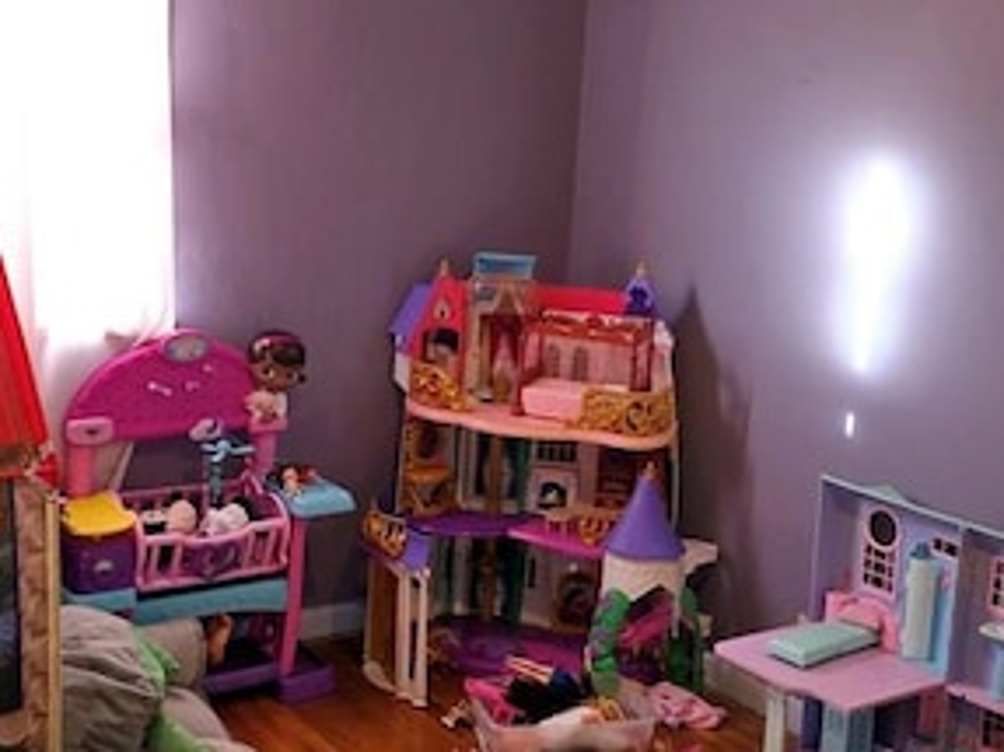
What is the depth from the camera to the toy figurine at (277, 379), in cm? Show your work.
Edges: (278, 329), (278, 428)
True size across the view ≈ 24.1 cm
Apparent size = 428 − 329 = 99 px
Focal length ≈ 1480 px
Distance = focal length × true size ÷ apparent size = 1480 × 24.1 ÷ 99 = 360.3 cm
